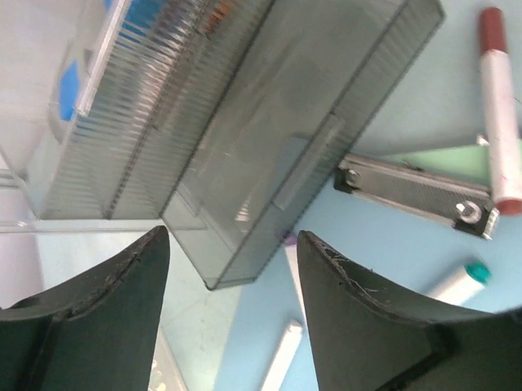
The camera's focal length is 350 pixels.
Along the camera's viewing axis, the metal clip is 21 centimeters out.
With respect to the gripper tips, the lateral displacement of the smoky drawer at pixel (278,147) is 4 centimeters right.
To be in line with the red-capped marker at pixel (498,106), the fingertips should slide 14 centimeters right.
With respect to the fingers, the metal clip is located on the right.
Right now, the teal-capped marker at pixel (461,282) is 14 centimeters from the gripper tips.
